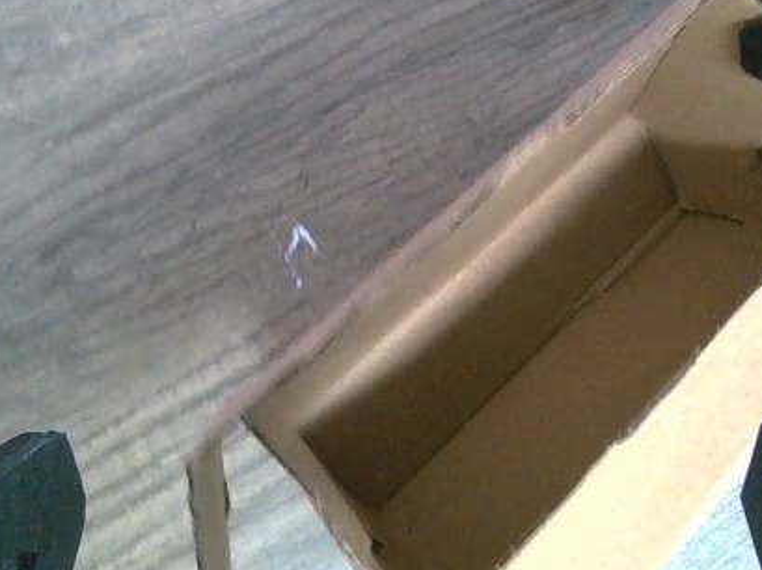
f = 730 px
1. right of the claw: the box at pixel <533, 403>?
Yes
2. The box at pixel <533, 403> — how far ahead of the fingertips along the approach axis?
13.3 centimetres
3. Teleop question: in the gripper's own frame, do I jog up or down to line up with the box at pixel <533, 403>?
Down
